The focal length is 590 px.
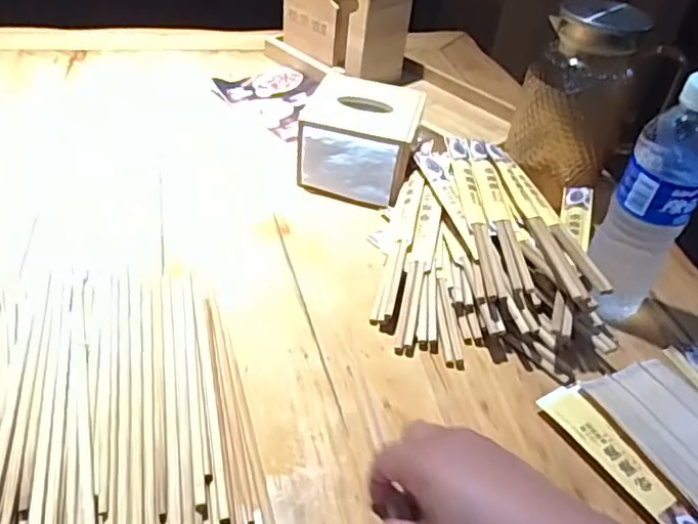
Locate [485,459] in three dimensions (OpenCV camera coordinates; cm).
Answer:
(7.5, 10.9, 32.9)

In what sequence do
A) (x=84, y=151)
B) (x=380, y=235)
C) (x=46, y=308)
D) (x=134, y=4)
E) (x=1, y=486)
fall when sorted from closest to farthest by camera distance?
(x=1, y=486) → (x=46, y=308) → (x=380, y=235) → (x=84, y=151) → (x=134, y=4)

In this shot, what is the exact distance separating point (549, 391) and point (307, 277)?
0.24 meters

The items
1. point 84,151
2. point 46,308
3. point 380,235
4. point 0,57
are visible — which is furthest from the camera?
point 0,57

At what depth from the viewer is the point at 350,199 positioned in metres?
0.66

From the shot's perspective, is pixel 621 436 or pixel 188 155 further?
pixel 188 155

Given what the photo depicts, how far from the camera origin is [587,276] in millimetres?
525

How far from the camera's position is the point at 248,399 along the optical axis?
45.1 cm

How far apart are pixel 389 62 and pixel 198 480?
0.66 m

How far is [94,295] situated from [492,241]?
0.35 meters

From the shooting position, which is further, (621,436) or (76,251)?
(76,251)

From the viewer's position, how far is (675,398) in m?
0.47

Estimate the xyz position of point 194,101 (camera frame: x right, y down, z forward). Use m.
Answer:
(-0.212, -0.221, 0.820)

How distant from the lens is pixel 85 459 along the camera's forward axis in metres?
0.37

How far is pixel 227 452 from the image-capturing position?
1.336 ft

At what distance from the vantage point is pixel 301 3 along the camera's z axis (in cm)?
86.1

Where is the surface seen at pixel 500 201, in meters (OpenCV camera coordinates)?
(0.149, -0.060, 0.584)

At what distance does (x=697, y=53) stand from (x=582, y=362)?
50.74 inches

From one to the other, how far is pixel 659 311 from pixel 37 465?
1.780 ft

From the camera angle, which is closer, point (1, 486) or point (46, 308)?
point (1, 486)

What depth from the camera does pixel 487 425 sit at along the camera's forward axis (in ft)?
1.50

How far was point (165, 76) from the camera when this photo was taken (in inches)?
34.47

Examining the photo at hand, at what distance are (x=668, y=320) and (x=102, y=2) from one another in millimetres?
1146
